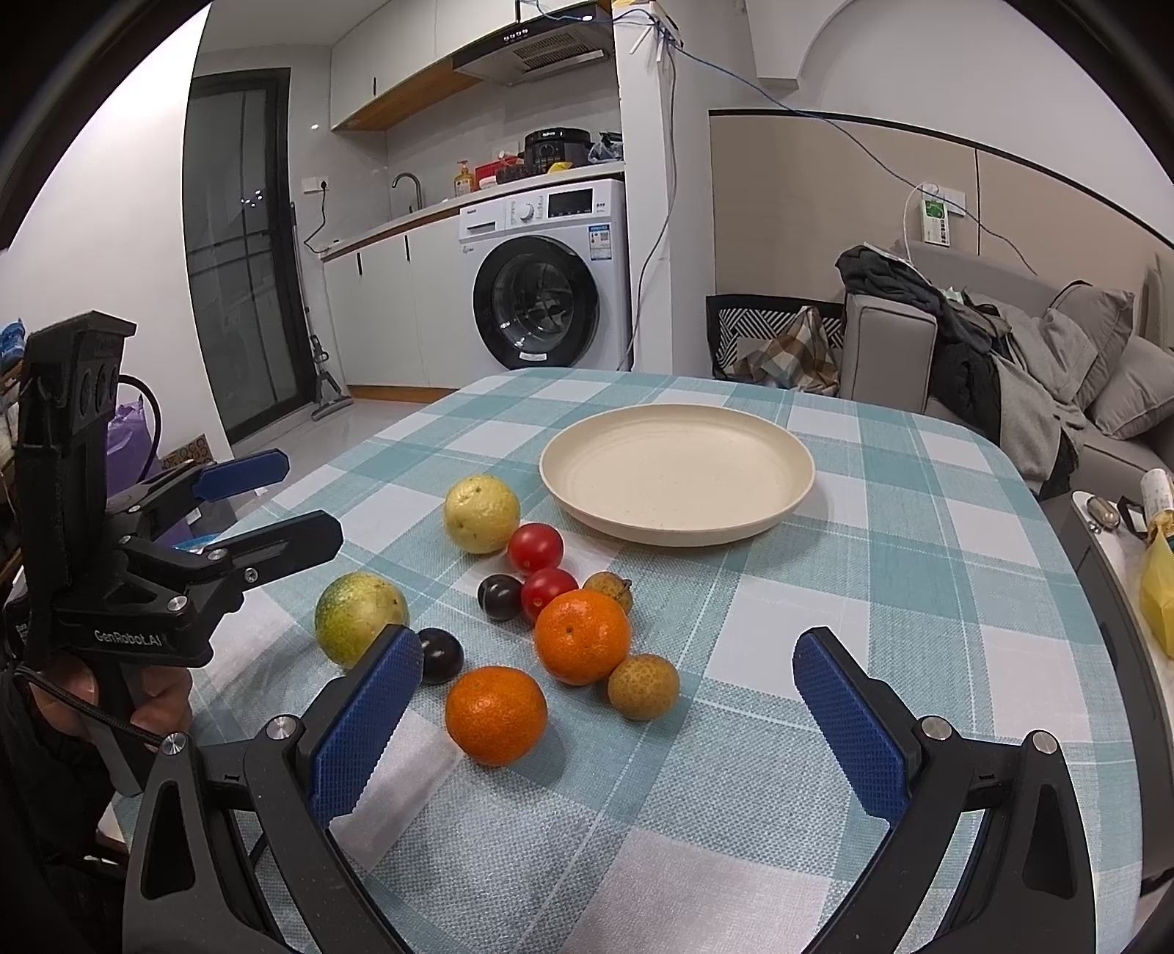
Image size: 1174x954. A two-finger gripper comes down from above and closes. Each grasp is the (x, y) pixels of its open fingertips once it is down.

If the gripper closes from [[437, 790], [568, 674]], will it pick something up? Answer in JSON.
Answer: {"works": false, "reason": "blocked"}

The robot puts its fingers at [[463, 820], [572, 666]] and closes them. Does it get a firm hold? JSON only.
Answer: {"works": false, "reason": "blocked"}

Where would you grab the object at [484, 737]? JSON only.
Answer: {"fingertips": [[415, 751], [600, 715]]}

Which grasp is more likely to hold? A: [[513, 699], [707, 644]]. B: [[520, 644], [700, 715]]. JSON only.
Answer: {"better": "B", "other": "blocked"}

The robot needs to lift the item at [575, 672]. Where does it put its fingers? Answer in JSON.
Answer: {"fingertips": [[569, 707], [636, 630]]}

